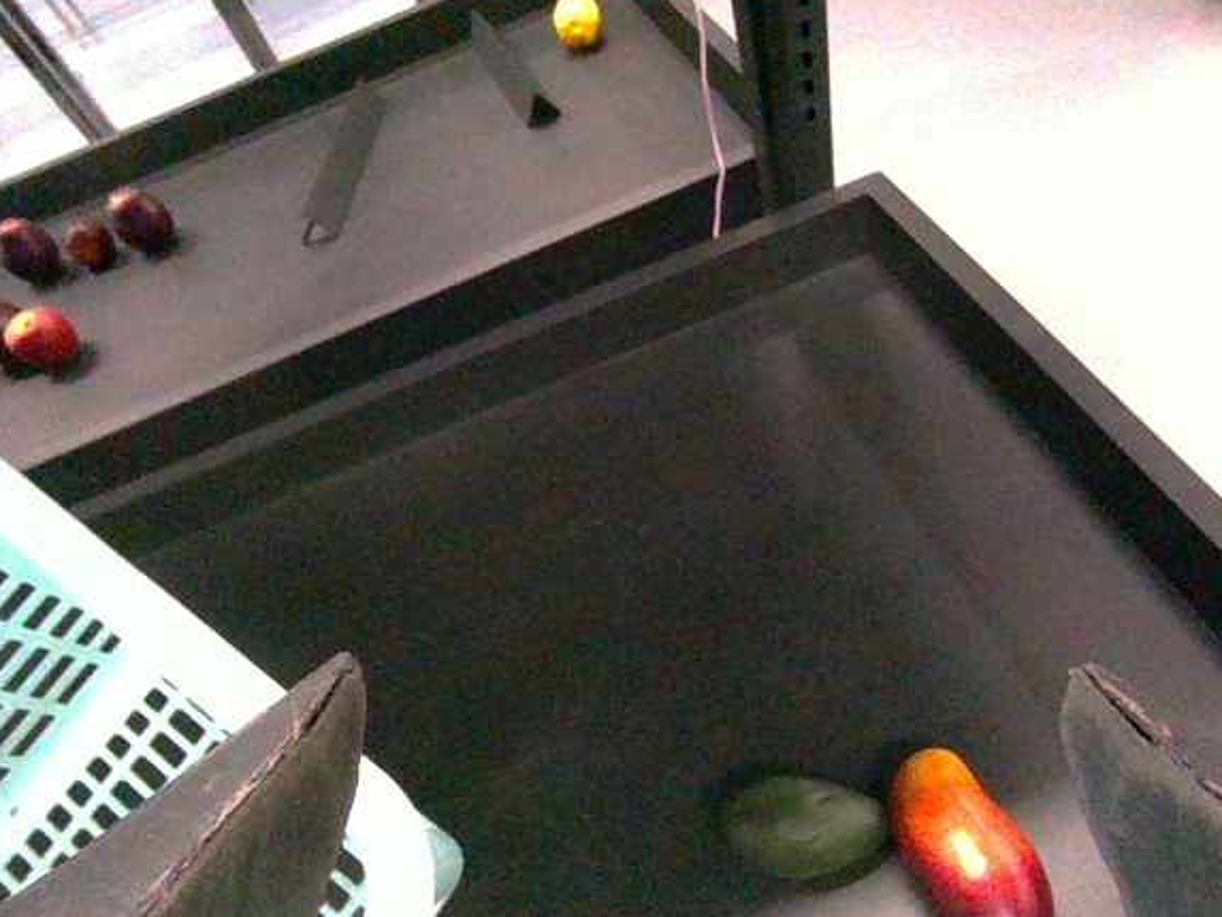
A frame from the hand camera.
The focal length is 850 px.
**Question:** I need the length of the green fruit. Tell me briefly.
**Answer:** I'd say 101 millimetres.

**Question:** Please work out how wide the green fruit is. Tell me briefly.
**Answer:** That'd be about 60 millimetres.

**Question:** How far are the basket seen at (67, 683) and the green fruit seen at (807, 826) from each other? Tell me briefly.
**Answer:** Straight line: 401 millimetres.

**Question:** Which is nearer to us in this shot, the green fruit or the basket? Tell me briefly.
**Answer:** Looks like the basket.

